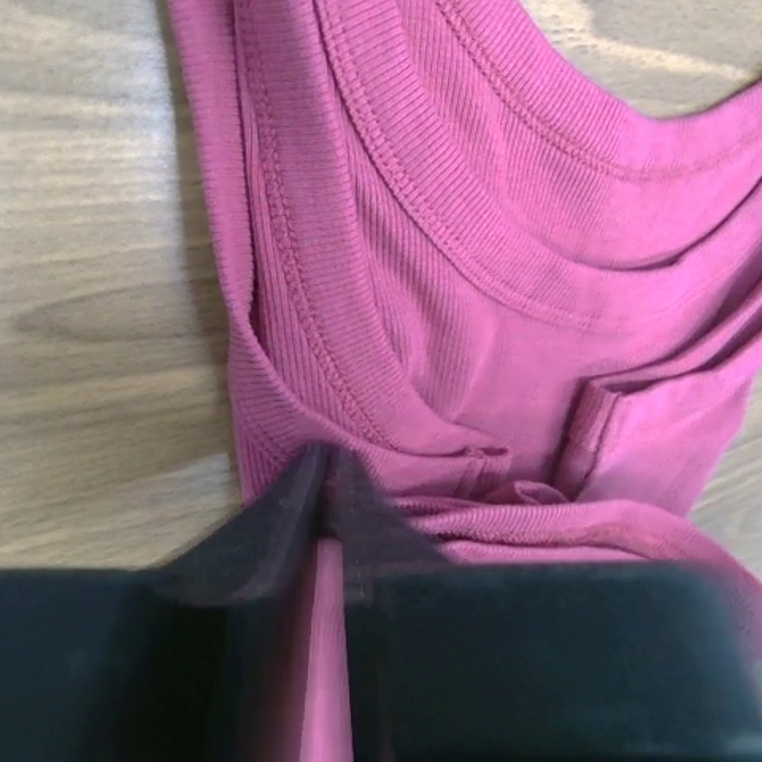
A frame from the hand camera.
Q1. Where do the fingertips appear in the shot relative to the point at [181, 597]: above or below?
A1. Above.

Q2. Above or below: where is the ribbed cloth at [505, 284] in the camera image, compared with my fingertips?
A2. Above.

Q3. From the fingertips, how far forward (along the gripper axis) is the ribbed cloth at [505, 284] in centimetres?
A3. About 5.1 cm.

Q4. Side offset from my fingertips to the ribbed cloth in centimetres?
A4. 4.9 cm right.

